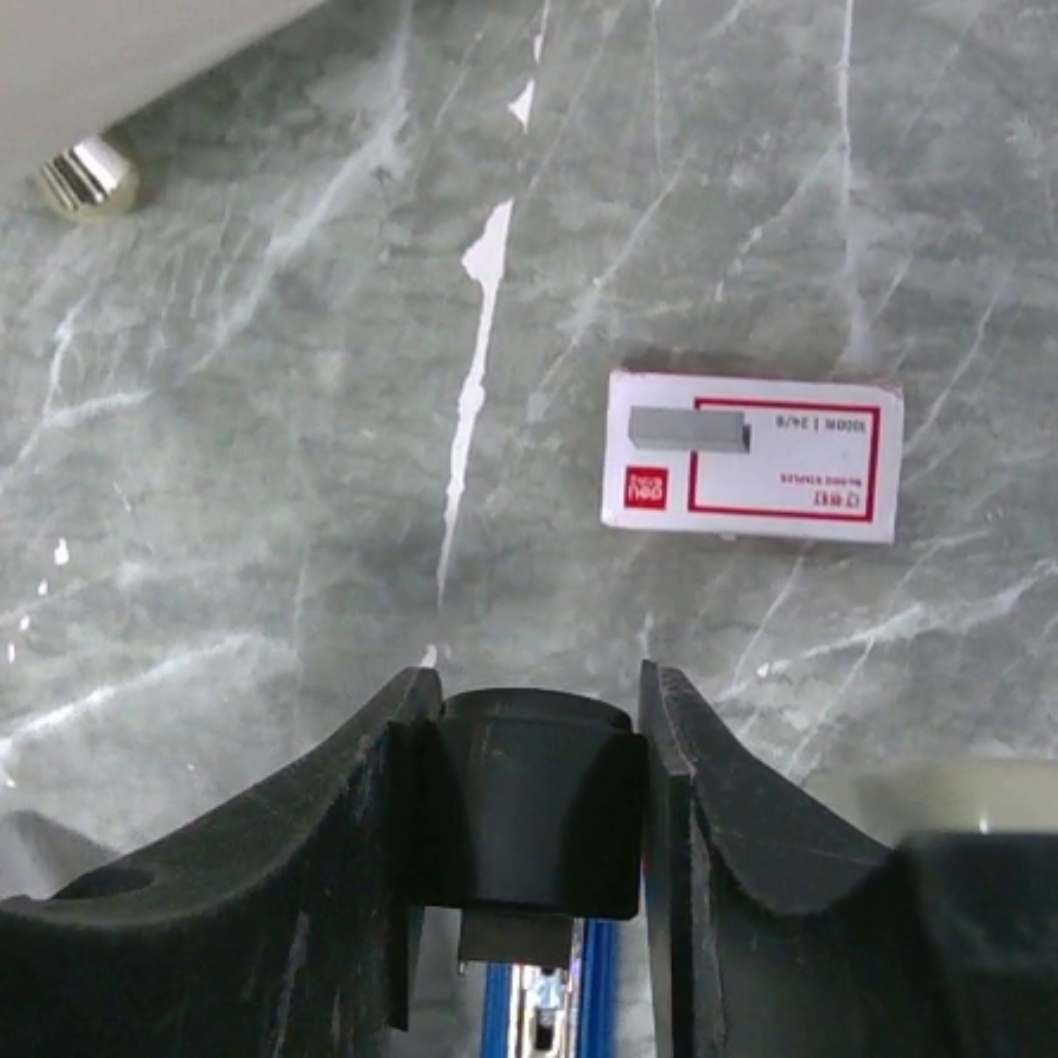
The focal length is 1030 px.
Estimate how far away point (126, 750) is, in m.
0.272
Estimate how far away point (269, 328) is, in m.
0.262
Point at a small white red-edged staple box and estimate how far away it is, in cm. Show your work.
Pixel: (741, 456)
Edge pixels: (607, 448), (898, 466)
Size in pixels = sqrt((898 - 607)**2 + (466 - 448)**2) = 292 px
Physical size ~ 6.8 cm
Depth = focal length * physical size / size in pixels = 1030 * 6.8 / 292 = 24.0 cm
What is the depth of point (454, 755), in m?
0.129
